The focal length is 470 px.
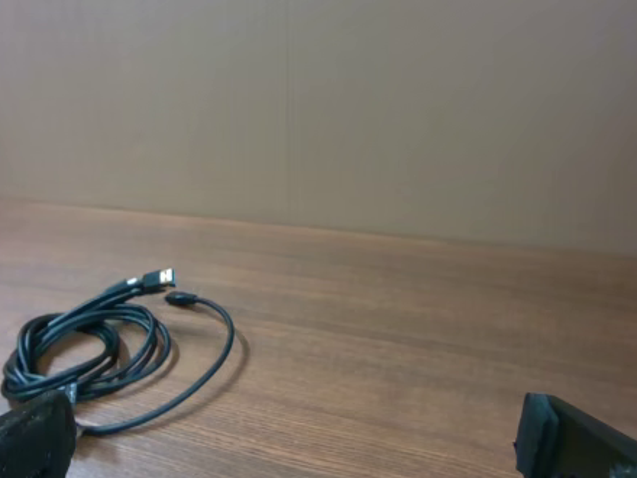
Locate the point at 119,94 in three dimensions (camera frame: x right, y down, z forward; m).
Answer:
(-0.285, -0.206, 0.664)

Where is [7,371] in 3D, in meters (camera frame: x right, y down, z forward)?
(-0.251, 0.107, 0.368)

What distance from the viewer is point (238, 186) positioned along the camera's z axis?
26.54 inches

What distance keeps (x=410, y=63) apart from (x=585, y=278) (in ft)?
1.025

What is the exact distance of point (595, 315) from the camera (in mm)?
459

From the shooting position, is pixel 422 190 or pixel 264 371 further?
pixel 422 190

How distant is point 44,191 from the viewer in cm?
76.9

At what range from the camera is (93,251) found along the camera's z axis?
1.983 feet

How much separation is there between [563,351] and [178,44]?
0.567 m

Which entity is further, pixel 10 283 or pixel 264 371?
pixel 10 283

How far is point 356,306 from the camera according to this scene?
0.479 metres

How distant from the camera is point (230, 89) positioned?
619 mm

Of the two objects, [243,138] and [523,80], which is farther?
[243,138]

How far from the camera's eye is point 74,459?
310 mm

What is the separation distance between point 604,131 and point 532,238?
14.6cm

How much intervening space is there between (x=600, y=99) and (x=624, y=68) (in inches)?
1.39

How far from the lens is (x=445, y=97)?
0.557 m

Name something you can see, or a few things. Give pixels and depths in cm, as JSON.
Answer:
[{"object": "plain beige wall", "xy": [424, 102], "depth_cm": 56.4}]
